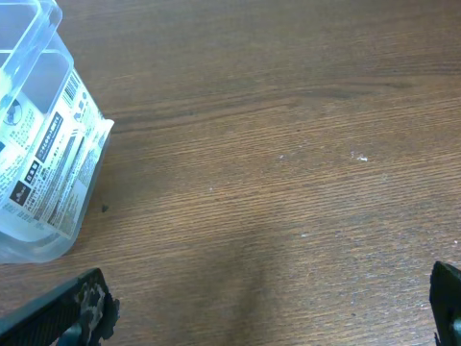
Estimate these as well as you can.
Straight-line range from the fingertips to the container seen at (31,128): 14.1 cm.
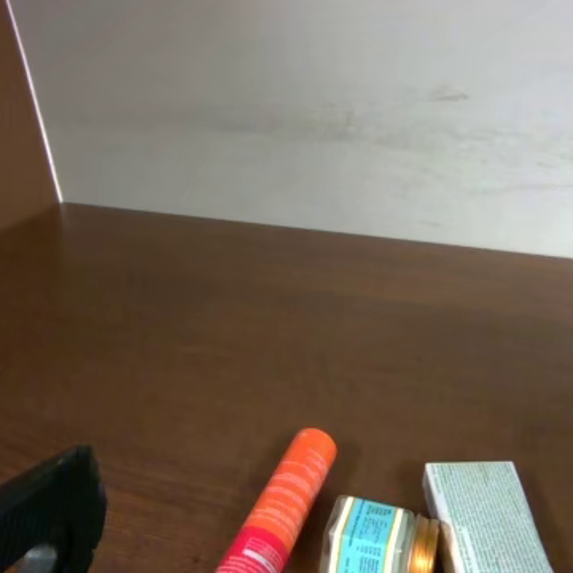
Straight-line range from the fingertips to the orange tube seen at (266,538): 17.7 cm.
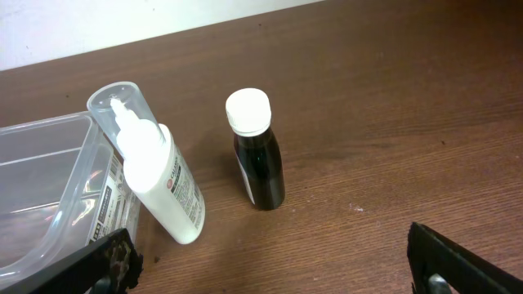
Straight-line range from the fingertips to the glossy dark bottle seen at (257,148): 10.2 cm.
